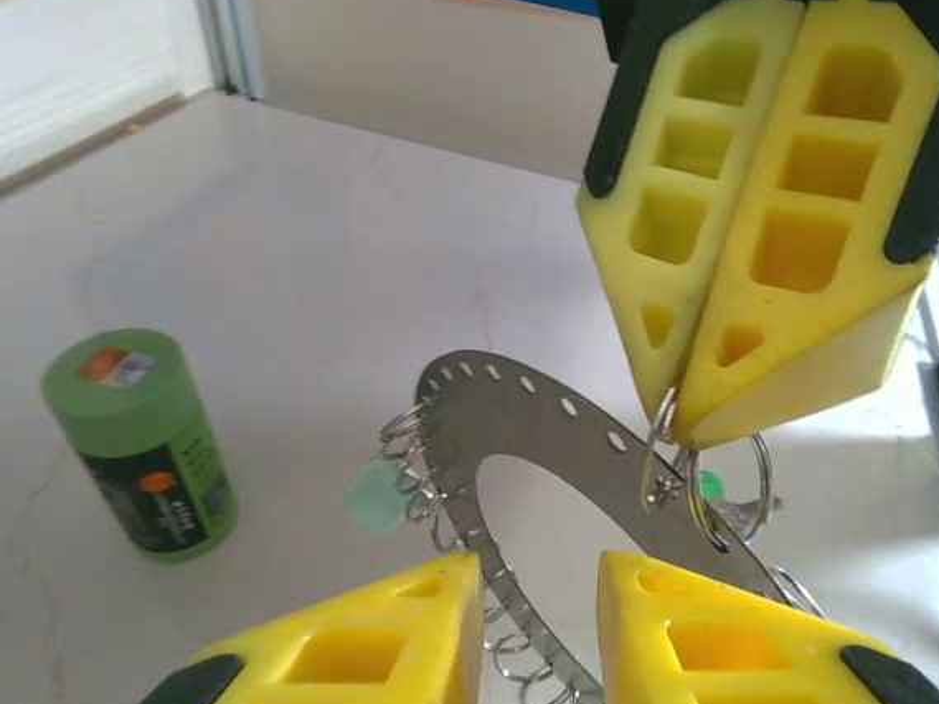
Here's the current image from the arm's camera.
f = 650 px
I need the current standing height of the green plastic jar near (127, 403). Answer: Approximately 0.107 m
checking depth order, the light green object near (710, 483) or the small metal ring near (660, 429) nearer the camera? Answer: The small metal ring
